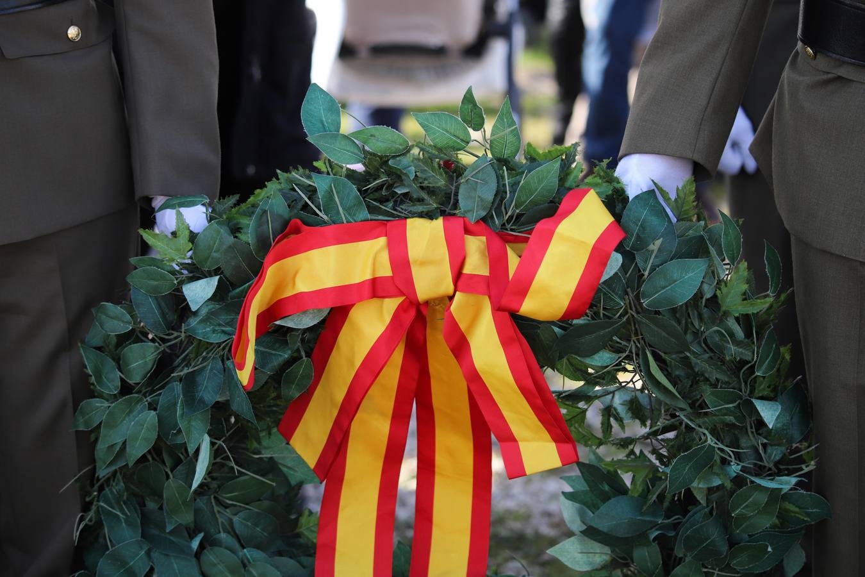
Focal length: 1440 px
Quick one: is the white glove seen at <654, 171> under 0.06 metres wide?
Nope
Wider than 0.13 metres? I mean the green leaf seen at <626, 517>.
Nope
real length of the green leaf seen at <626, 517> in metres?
~0.09 metres
